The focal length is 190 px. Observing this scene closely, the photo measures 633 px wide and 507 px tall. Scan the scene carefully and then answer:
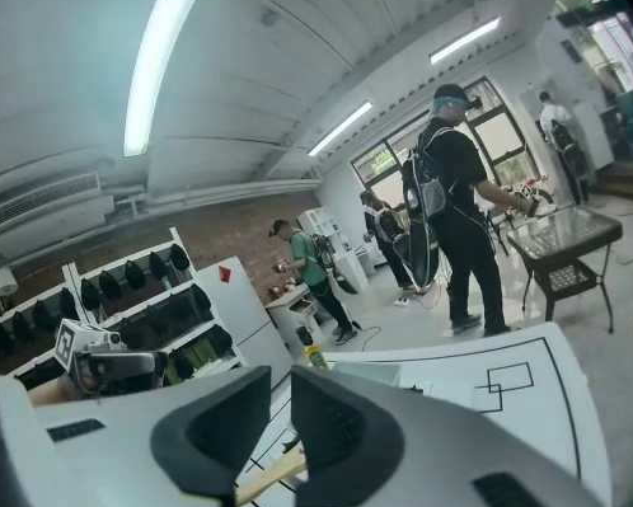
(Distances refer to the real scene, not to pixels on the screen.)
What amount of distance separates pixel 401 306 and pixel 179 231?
9.663 ft

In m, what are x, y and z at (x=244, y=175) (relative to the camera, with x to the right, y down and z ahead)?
(-1.202, -1.373, 3.080)

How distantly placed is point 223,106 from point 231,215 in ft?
5.22

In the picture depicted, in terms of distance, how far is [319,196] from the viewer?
4.58 m

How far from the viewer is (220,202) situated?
263.3 cm

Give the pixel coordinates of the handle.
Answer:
(268, 474)

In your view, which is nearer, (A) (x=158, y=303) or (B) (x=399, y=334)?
(A) (x=158, y=303)

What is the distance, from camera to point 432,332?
5.137 ft

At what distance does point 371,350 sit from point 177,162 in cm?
298.7

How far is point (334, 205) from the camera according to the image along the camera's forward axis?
444.6 cm

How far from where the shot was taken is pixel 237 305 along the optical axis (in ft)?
5.70

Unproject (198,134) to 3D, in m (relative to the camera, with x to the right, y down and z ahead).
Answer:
(-1.216, -1.348, 1.687)

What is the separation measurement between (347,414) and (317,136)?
3.77 metres

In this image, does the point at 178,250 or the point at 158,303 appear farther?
the point at 178,250

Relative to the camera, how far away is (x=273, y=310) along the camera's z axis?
2433 millimetres

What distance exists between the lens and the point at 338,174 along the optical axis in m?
4.25

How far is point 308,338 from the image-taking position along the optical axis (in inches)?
21.33

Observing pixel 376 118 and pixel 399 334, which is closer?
pixel 399 334
